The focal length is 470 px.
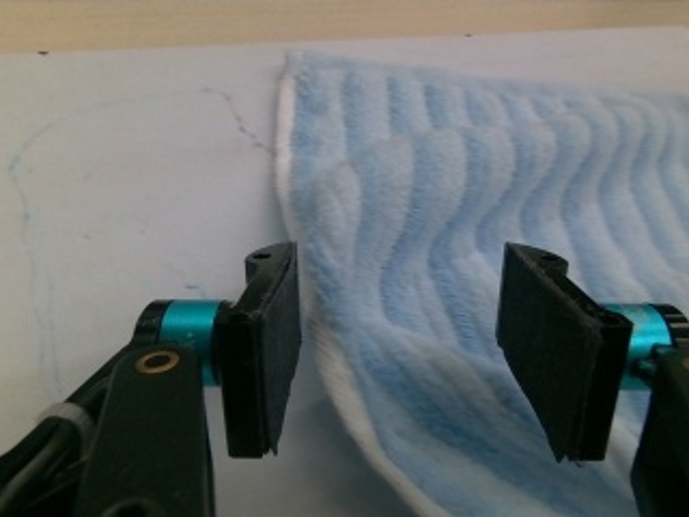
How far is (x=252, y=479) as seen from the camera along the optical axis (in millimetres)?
104

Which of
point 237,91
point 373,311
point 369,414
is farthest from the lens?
point 237,91

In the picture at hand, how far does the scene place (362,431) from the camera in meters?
0.10

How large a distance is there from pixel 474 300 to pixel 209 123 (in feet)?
0.37

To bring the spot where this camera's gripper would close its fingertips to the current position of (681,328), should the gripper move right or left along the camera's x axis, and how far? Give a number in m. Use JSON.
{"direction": "right", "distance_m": 0.043}

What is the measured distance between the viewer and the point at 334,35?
225 millimetres

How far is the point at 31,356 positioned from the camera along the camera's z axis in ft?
0.36

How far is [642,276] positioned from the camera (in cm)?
16.4

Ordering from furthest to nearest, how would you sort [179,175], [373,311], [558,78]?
[558,78]
[179,175]
[373,311]

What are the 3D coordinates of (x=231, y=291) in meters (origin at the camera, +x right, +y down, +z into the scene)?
(-0.031, 0.009, 0.131)

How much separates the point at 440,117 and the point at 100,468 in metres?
0.18

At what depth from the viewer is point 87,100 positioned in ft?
0.54

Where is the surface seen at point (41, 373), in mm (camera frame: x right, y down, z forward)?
(-70, 27, 109)

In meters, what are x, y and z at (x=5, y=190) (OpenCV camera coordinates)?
(-0.098, -0.020, 0.137)

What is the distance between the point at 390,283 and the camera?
5.11 inches

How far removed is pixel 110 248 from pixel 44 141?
0.164 feet

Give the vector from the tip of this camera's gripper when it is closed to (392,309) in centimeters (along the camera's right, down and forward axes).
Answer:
(0.0, 0.6, 0.9)

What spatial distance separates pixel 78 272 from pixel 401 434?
94mm

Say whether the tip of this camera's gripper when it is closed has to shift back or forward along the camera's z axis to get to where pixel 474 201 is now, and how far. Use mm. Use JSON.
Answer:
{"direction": "forward", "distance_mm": 50}

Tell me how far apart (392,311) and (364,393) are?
30 millimetres

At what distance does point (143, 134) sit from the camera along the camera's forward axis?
161 millimetres

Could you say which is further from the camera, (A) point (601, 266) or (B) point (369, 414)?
(A) point (601, 266)

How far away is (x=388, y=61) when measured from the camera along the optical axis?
0.723 ft

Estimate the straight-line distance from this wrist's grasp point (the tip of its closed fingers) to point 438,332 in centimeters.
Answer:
1.7

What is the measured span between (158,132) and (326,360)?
10.9cm

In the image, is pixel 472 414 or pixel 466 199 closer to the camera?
pixel 472 414

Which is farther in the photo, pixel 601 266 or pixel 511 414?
pixel 601 266
